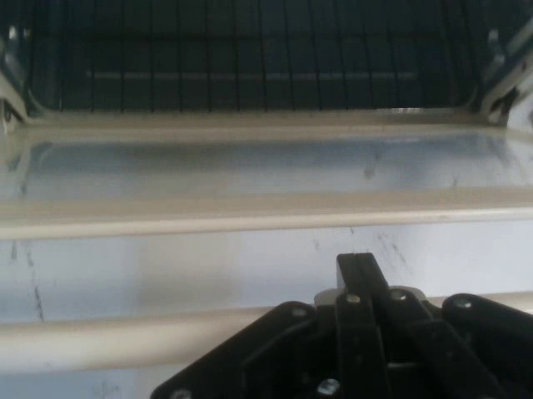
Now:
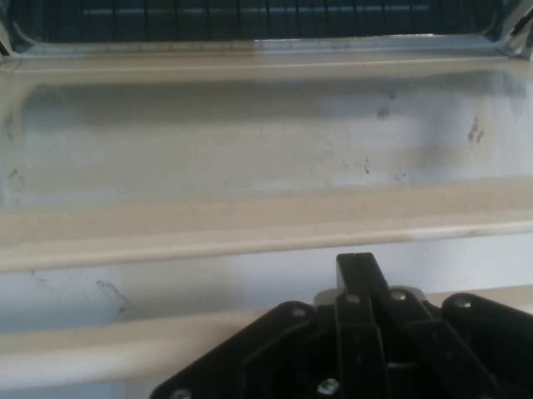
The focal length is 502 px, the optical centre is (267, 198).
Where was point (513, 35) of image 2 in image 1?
[491, 110]
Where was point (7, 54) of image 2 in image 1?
[22, 120]
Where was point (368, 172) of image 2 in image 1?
[353, 230]
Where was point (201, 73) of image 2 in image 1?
[203, 134]
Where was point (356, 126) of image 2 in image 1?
[344, 186]
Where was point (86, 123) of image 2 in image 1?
[95, 179]
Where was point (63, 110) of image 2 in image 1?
[74, 166]
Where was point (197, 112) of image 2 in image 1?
[198, 170]
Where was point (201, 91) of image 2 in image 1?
[202, 149]
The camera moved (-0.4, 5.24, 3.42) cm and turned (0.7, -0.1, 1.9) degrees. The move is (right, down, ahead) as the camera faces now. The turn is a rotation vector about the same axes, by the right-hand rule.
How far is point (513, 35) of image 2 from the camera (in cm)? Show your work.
Same point in image 1: (491, 110)
Lens distortion: small
Without the rotation = (491, 110) rotated by (-0.7, 0.1, -1.9) degrees = (489, 109)
Disparity in y = 109 - 35 = 74 px
Pixels from centre = 109 - 198 = -89 px
Depth = (focal length × move down - pixels from centre × move ahead) / disparity = (502 × 5.24 - (-89) × 3.42) / 74 = (2630.48 - (-304.38)) / 74 = 2934.86 / 74 = 39.7 cm
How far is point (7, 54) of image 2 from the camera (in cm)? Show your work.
Same point in image 1: (22, 120)
Lens distortion: small
Without the rotation = (22, 120) rotated by (-0.7, 0.1, -1.9) degrees = (21, 134)
Disparity in y = 134 - 54 = 80 px
Pixels from centre = 134 - 198 = -64 px
Depth = (focal length × move down - pixels from centre × move ahead) / disparity = (502 × 5.24 - (-64) × 3.42) / 80 = (2630.48 - (-218.88)) / 80 = 2849.36 / 80 = 35.6 cm
